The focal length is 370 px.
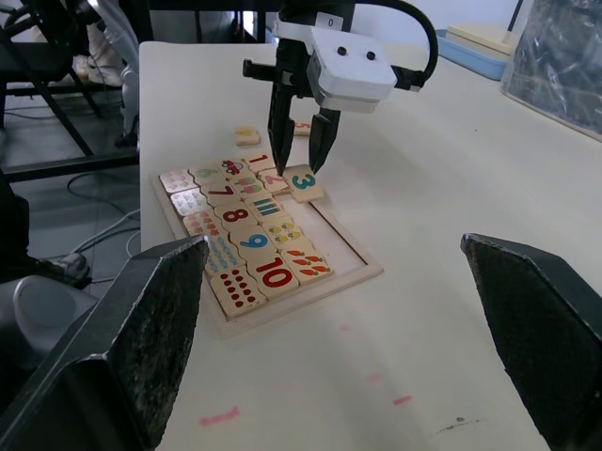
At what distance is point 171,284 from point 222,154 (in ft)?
1.12

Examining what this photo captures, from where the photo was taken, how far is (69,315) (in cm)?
38.4

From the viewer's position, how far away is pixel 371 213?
1.104 feet

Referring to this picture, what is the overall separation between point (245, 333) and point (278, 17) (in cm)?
21.0

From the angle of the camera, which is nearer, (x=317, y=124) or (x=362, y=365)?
(x=362, y=365)

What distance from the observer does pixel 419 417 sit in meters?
0.20

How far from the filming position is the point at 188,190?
337mm

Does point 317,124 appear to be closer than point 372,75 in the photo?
No

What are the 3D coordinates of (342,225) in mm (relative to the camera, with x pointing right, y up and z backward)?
(36, -1, -321)

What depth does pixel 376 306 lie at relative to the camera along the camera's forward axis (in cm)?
25.4

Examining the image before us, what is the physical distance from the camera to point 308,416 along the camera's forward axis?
0.635 feet

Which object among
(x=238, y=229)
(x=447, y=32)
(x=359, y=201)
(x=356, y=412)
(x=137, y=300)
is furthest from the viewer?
(x=447, y=32)

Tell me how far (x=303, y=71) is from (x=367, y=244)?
0.14m

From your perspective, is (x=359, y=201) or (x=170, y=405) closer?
(x=170, y=405)

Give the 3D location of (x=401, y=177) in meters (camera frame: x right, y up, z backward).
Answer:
(0.105, 0.049, -0.389)

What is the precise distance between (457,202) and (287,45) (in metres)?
0.22

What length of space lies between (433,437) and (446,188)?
252mm

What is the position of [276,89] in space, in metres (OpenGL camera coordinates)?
(-0.020, 0.104, -0.288)

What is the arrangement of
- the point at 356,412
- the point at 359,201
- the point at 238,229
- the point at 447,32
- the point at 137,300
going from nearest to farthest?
the point at 137,300
the point at 356,412
the point at 238,229
the point at 359,201
the point at 447,32

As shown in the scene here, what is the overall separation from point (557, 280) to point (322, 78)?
0.17m

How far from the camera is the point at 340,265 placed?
0.28 meters

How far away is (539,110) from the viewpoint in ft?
1.86

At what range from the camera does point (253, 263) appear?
0.27 metres
